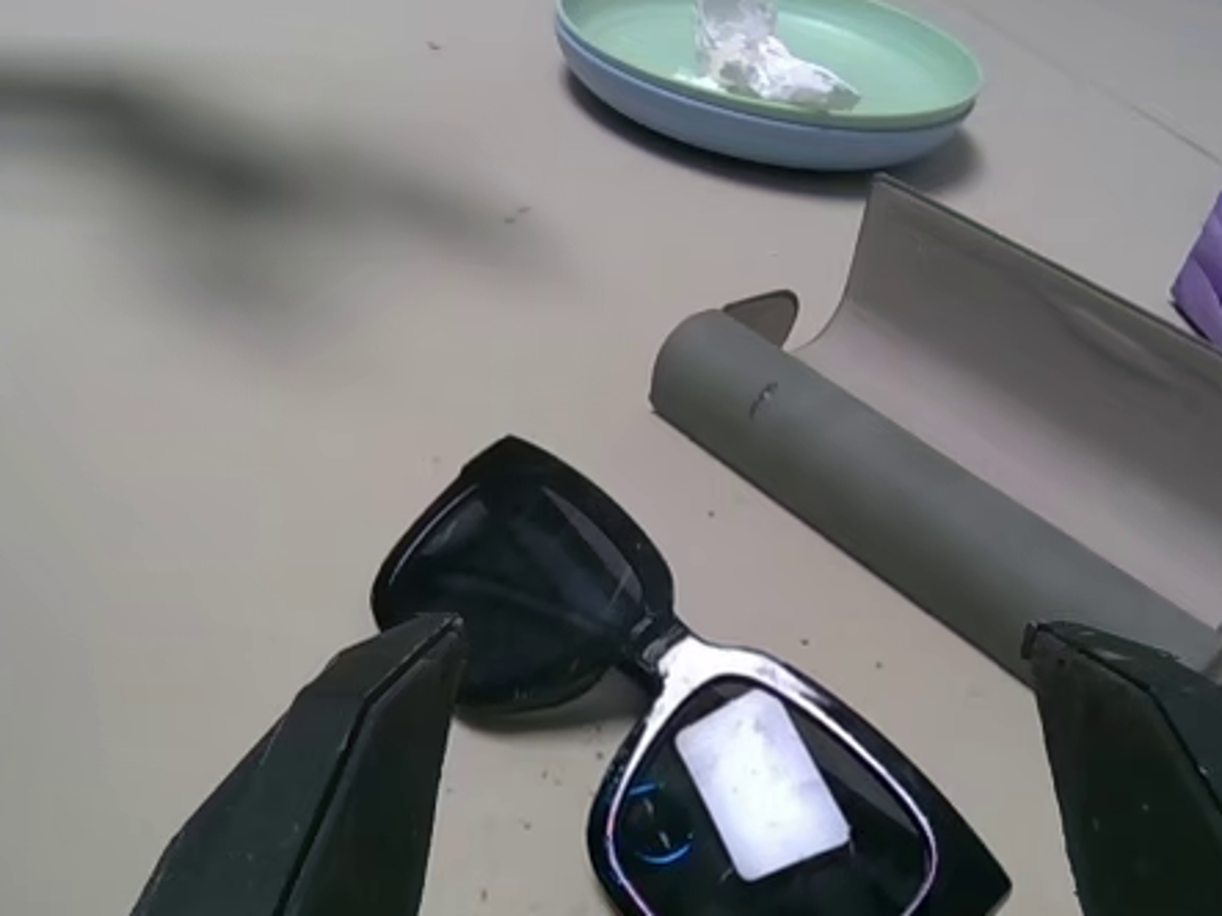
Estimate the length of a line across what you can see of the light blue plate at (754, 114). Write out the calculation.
Actual span ≈ 14.6 cm
Edges: (572, 71), (921, 154)
Span in pixels = √((921 − 572)² + (154 − 71)²) = 359 px
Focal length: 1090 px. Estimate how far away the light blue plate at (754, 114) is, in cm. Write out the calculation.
Depth = focal length × actual span ÷ span in pixels = 1090 × 14.6 ÷ 359 = 44.3 cm
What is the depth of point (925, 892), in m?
0.17
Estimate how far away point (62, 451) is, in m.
0.23
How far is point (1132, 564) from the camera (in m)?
0.27
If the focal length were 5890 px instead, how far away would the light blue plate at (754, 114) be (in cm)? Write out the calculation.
Depth = focal length × actual span ÷ span in pixels = 5890 × 14.6 ÷ 359 = 239.5 cm
